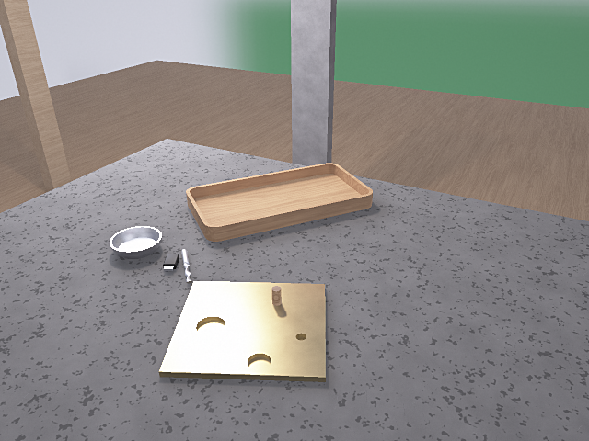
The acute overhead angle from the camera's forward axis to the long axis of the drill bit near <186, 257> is 16 degrees.
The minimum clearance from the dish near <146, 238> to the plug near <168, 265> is 2.5 centimeters.
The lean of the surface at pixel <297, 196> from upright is 90 degrees.
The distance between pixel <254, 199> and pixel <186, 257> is 22.7 centimeters.
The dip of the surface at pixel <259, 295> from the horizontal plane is 0 degrees.
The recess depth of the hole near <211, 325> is 0.7 centimeters.
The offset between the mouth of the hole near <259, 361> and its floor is 0.6 centimeters.
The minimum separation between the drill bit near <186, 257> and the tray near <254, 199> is 5.0 centimeters.
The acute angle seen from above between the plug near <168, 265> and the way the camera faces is 1 degree.
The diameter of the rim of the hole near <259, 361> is 2.8 centimeters.
